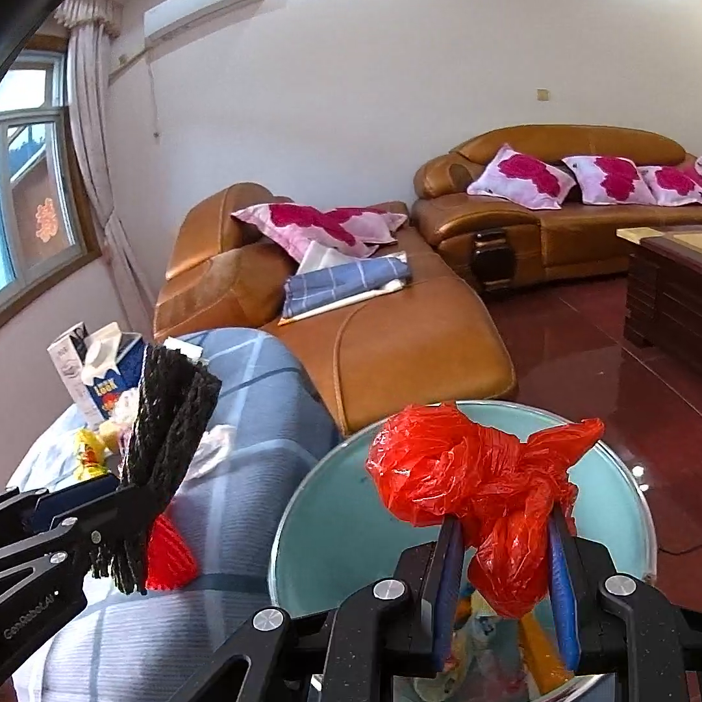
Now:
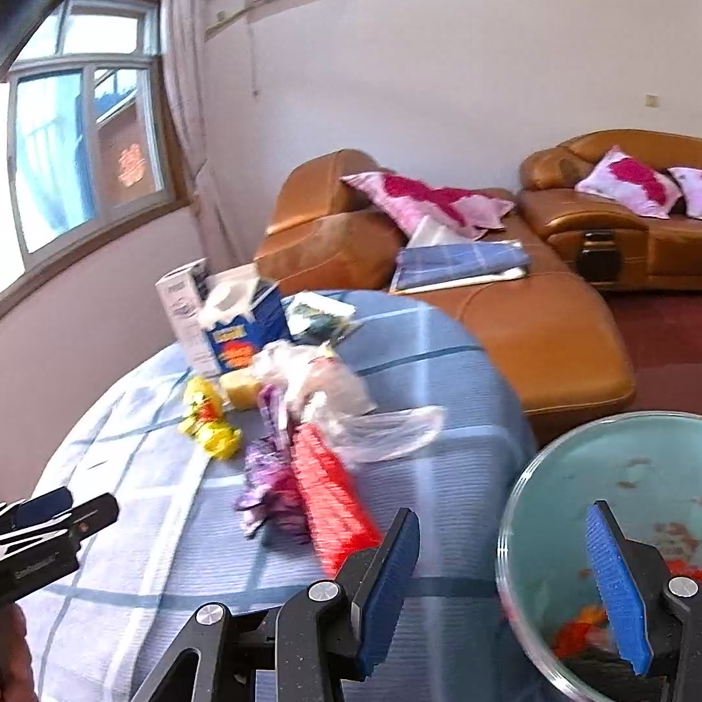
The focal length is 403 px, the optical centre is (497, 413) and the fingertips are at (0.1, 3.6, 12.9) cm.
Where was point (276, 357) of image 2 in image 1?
[130, 403]
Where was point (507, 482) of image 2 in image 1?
[286, 489]
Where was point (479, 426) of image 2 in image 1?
[269, 441]
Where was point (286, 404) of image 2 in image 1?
[128, 444]
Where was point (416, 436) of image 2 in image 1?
[212, 456]
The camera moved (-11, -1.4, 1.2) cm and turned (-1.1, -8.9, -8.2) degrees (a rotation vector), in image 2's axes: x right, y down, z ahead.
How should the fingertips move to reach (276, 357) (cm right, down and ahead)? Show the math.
In image 1: (130, 403)
Lens distortion: too large to triangulate
Estimated depth ≈ 27.6 cm
Right of the camera ≈ -17.1 cm
Down from the camera ≈ -4.3 cm
Offset = (right, down, depth) − fingertips = (-17.1, -4.3, 27.6) − (0.1, 3.6, 12.9) = (-17.2, -7.9, 14.7) cm
If I closed now, would that point be between the fingertips? no
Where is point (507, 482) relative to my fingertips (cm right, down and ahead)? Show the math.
In image 1: (286, 489)
Lens distortion: too large to triangulate
Estimated depth ≈ 23.8 cm
Right of the camera = (x − centre x) × depth / focal length = (507 − 497) × 23.8 / 403 = 0.6 cm
Down from the camera = (y − centre y) × depth / focal length = (482 − 413) × 23.8 / 403 = 4.1 cm
Offset = (right, down, depth) − fingertips = (0.6, 4.1, 23.8) − (0.1, 3.6, 12.9) = (0.5, 0.5, 10.9) cm
If I closed now, would that point be between the fingertips? no
